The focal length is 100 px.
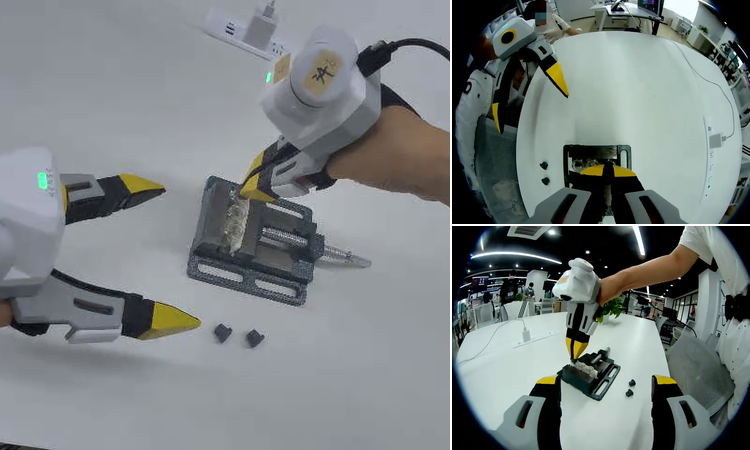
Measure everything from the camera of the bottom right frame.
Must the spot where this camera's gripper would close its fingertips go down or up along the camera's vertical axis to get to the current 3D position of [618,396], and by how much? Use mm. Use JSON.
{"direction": "down", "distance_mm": 91}

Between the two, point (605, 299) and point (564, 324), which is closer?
point (605, 299)

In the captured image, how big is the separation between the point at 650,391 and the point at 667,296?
7.291 meters

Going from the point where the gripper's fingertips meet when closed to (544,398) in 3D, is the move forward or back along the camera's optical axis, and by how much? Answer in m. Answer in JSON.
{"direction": "back", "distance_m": 0.060}

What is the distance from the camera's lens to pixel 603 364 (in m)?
0.280

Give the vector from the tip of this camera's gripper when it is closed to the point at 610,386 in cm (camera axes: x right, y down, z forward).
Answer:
(1.4, 7.7, 12.0)

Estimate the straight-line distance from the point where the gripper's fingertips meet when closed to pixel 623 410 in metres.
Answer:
0.124

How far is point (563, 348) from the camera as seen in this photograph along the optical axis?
0.385 m

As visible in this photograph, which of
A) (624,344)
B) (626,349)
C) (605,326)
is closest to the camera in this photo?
(626,349)

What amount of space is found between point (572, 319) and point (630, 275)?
0.535ft

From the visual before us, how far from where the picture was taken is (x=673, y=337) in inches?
97.73

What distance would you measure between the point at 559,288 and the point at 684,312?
5.757 m

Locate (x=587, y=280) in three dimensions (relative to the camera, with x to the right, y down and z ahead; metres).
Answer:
(-0.030, -0.095, 0.150)

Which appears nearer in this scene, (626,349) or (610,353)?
(610,353)

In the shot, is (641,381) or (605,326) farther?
(605,326)

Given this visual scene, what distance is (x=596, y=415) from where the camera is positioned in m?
0.149

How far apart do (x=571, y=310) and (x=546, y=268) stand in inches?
255.24

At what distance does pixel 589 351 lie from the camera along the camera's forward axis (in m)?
0.397

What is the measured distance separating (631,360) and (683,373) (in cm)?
21.8

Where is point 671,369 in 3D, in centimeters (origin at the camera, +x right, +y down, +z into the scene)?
(27.7, 14.3, 32.3)

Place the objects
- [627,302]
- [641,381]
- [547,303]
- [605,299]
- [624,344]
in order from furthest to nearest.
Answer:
[547,303]
[627,302]
[624,344]
[641,381]
[605,299]

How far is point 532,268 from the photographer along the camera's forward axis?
3644 millimetres

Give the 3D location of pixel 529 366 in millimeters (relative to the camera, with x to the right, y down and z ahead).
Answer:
(-235, 100, 228)

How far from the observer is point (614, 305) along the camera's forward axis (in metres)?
0.793

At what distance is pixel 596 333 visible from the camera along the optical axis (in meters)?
0.614

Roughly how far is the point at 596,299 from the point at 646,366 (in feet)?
0.989

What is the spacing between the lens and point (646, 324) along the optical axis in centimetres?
122.4
